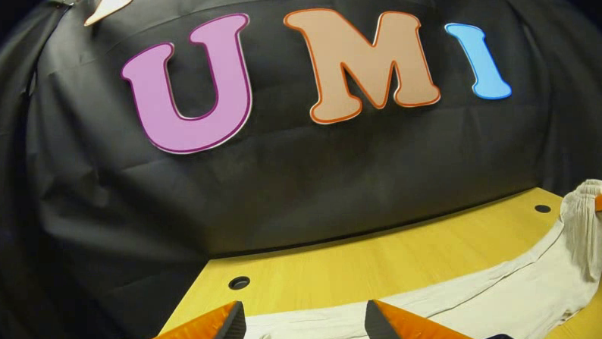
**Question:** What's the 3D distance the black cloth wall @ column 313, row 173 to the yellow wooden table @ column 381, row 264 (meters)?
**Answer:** 0.253

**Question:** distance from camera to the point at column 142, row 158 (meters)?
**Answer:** 0.459

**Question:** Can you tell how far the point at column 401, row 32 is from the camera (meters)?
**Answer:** 0.436

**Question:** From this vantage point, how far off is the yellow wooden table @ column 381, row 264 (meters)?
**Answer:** 0.427

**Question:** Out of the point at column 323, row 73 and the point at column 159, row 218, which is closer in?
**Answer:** point at column 323, row 73

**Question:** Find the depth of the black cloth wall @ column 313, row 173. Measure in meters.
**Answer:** 0.499

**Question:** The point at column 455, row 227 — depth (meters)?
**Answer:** 0.482

